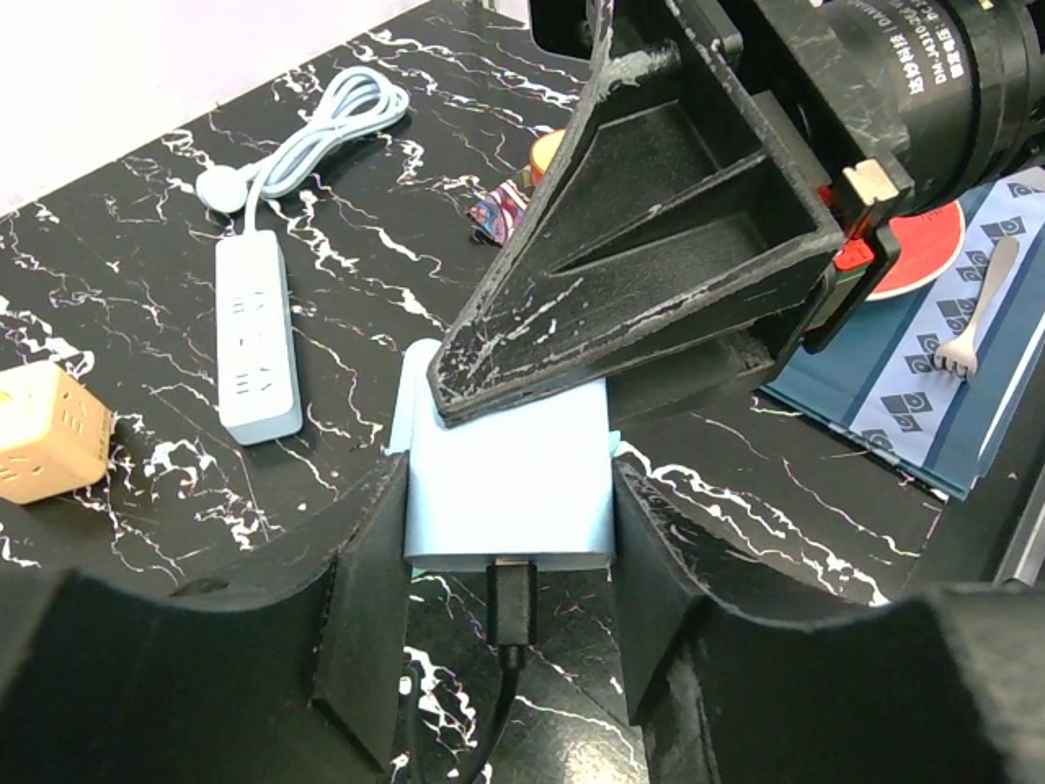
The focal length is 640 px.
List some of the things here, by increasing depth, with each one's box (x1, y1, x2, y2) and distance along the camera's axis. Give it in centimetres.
yellow plastic block: [0, 361, 113, 505], 34.6 cm
white power strip: [216, 230, 304, 446], 39.1 cm
blue placemat: [767, 168, 1045, 498], 41.6 cm
beige fork: [934, 237, 1019, 379], 42.3 cm

